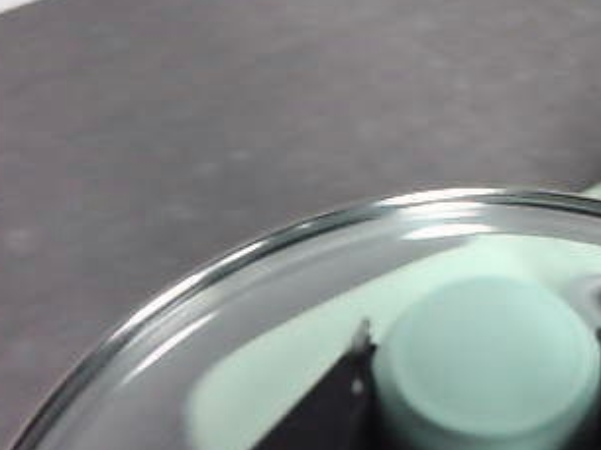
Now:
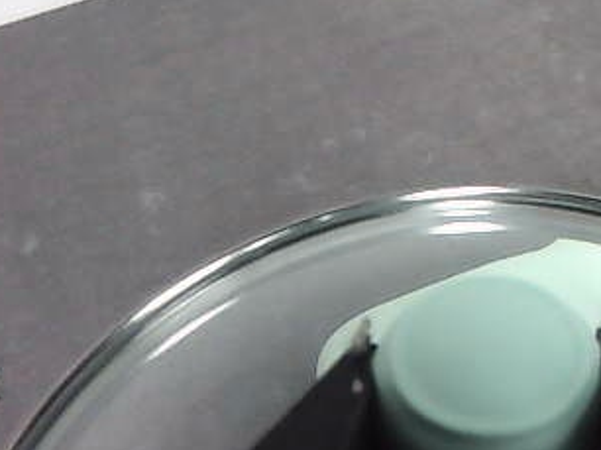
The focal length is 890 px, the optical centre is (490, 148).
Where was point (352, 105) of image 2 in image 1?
[231, 127]
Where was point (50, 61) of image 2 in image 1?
out of view
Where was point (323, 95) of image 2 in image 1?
[200, 119]
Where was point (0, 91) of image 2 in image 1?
out of view
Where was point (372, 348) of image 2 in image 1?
on the gripper
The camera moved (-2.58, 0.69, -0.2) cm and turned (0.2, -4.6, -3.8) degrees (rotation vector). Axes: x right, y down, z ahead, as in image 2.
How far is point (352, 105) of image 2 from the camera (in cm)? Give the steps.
Match in image 1: (231, 127)
Lens distortion: small
With the camera's turn undone = (231, 127) rotated by (-0.2, 4.6, 3.8) degrees = (309, 116)
Disparity in x = 309 − 352 = -43 px
Pixels from centre = 309 − 490 = -181 px
Depth = (focal length × move right − pixels from centre × move ahead) ÷ disparity = (890 × (-2.58) − (-181) × (-0.2)) ÷ (-43) = (-2296.2 − 36.2) ÷ (-43) = -2332.4 ÷ (-43) = 54.2 cm
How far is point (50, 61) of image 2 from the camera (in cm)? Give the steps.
Match in image 1: out of view, so can't triangulate
Depth by eye ≈ 57.8 cm
